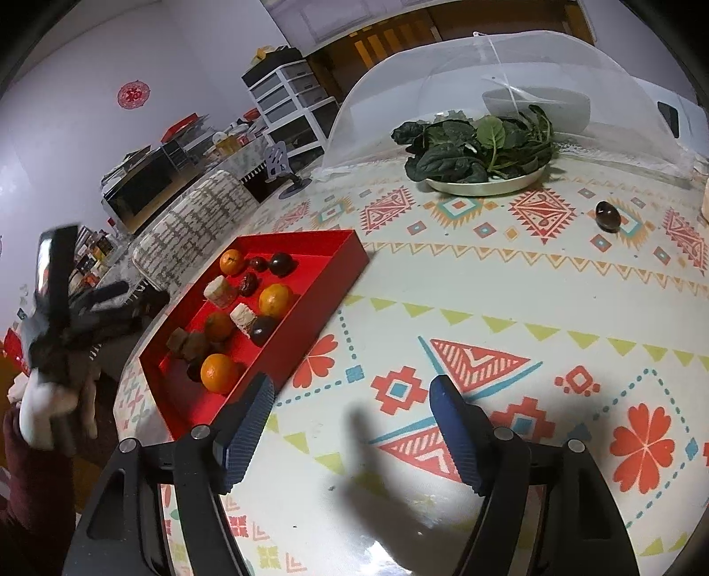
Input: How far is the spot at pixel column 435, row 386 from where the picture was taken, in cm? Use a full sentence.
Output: The spot at pixel column 435, row 386 has a depth from the camera of 10.6 cm.
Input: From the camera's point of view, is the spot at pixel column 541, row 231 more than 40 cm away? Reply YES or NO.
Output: NO.
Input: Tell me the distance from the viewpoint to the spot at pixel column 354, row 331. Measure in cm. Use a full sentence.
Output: The estimated depth of the spot at pixel column 354, row 331 from the camera is 20.7 cm.
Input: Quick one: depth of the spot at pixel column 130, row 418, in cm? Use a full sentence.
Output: The camera is separated from the spot at pixel column 130, row 418 by 26.6 cm.
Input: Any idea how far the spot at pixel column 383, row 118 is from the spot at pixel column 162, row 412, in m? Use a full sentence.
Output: A straight line from the spot at pixel column 383, row 118 to the spot at pixel column 162, row 412 would be 0.562 m long.
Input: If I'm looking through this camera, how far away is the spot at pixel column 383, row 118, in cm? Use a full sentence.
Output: The camera is separated from the spot at pixel column 383, row 118 by 42.8 cm.
